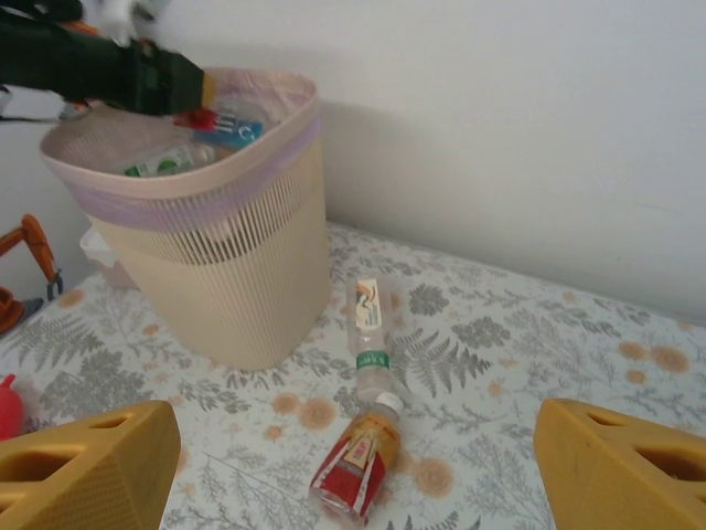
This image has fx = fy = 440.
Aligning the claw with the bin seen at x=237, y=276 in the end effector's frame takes 119 mm to the left and 135 mm down.
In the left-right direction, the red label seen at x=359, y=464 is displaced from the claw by 4 mm to the right.
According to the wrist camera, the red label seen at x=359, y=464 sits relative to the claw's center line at 275 mm down.
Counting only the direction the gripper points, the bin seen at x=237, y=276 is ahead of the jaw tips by 322 mm.
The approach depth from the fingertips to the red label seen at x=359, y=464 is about 212 mm.
